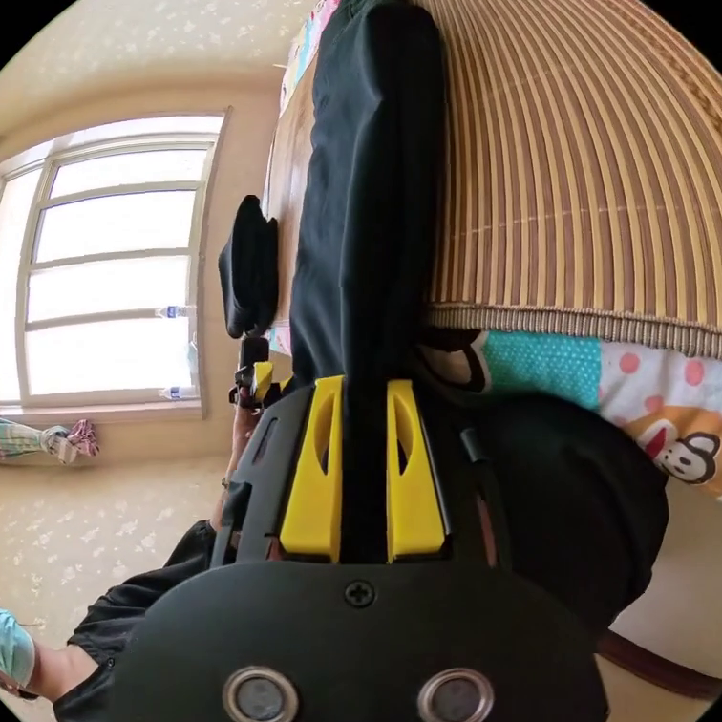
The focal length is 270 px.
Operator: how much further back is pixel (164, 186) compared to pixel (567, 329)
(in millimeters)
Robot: About 1092 millimetres
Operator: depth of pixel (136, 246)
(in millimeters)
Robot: About 1173 millimetres
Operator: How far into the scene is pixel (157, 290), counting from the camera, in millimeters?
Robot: About 1265 millimetres
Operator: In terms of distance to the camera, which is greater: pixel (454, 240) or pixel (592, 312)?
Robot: Pixel (454, 240)
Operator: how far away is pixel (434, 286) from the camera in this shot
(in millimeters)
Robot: About 163 millimetres
